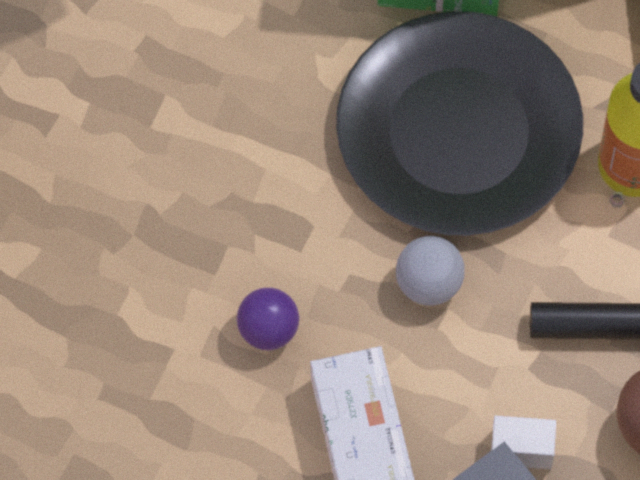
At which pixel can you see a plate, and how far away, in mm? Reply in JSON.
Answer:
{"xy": [459, 123], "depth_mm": 1887}

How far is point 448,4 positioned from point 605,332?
273 millimetres

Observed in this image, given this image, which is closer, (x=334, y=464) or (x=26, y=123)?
(x=334, y=464)

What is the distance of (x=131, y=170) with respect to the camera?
74.07 inches

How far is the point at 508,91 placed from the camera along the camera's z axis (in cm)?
189.6

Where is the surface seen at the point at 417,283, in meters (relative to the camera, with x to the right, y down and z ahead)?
(0.066, 0.029, 1.803)

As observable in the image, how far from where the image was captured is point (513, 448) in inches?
69.49

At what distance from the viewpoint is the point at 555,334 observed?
181.1 centimetres

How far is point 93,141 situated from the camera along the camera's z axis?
74.43 inches

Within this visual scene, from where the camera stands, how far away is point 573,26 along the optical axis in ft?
6.296

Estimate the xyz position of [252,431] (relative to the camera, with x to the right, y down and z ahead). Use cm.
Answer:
(-4.6, 13.0, 180.6)

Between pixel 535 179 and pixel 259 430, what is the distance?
10.32 inches

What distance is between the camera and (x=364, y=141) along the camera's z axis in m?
1.873

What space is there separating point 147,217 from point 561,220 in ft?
0.948

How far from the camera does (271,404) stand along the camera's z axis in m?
1.813

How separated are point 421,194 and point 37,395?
30.0 centimetres

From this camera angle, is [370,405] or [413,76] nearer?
[370,405]

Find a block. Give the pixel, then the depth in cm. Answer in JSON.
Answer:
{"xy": [527, 439], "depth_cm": 176.7}
